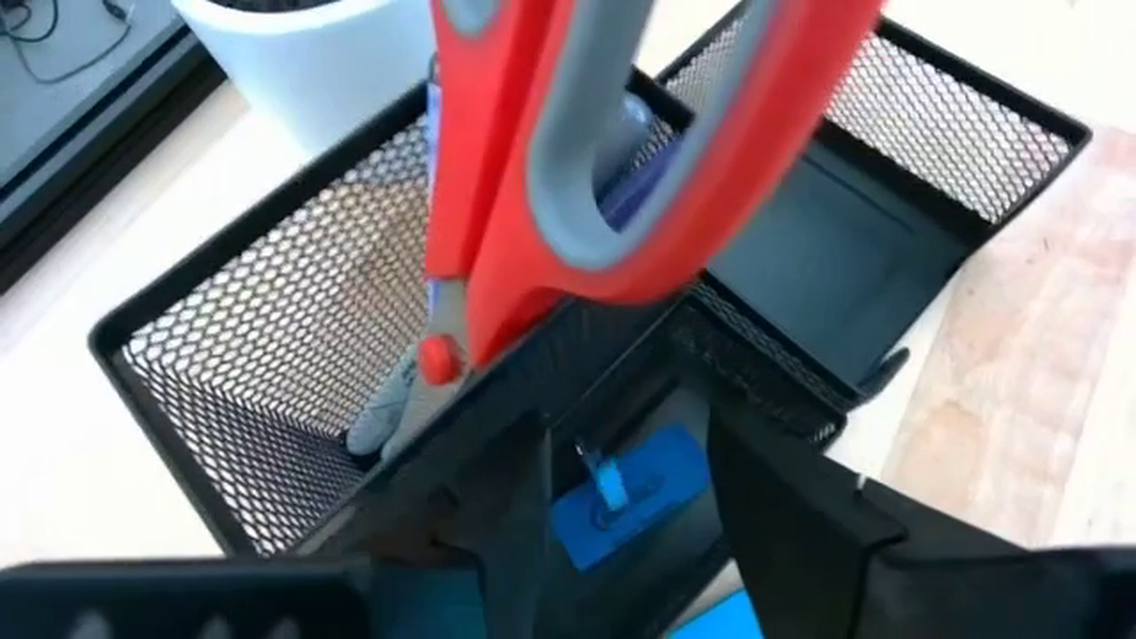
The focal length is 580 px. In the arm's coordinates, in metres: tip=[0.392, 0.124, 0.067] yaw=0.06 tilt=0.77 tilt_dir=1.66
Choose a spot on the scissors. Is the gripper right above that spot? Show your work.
Scissors: pixel (586, 160)
Going straight down, the gripper lands at: (625, 425)
Gap right in the image ≈ -0.007 m
Gap up in the image ≈ 0.022 m
Image right, in the arm's axes = (cos(yaw), sin(yaw)) = (cos(0.06), sin(0.06)) = (0.998, 0.060)
Image up, in the arm's axes = (-sin(yaw), cos(yaw)) = (-0.060, 0.998)
Move = gap right * image right + gap up * image up = -0.007 * (0.998, 0.060) + 0.022 * (-0.060, 0.998) = (-0.008, 0.022) m
New position = tip + move = (0.392, 0.124) + (-0.008, 0.022) = (0.384, 0.146) m
Distance to move = sqrt((-0.008)^2 + 0.022^2) = 0.023 m
Lined up (within 0.02 m)? 0.023 >= 0.02, so no
